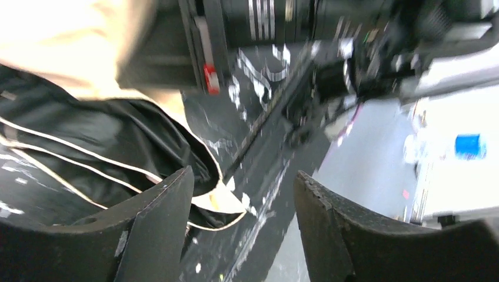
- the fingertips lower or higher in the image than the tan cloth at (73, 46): Lower.
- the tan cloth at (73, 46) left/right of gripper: Left.
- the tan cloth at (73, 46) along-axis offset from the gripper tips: 9 cm.
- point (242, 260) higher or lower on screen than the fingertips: Lower.
